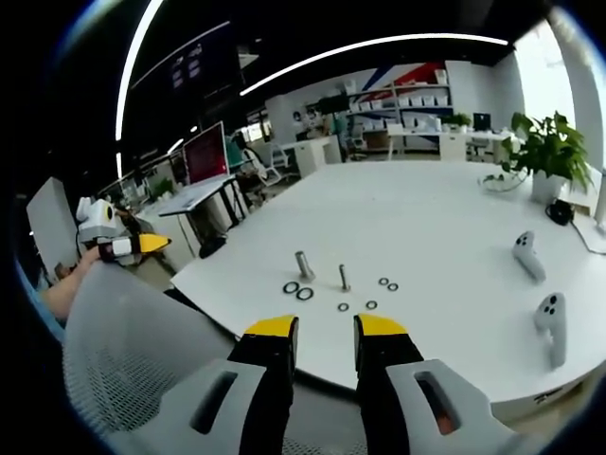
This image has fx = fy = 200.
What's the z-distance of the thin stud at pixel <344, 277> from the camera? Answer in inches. 13
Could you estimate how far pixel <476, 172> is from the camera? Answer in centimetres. 73
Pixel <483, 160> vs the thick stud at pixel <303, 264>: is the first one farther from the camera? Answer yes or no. yes
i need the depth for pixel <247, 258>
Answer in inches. 21
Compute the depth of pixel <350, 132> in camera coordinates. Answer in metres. 4.82
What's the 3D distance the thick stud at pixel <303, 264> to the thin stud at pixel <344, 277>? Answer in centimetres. 9
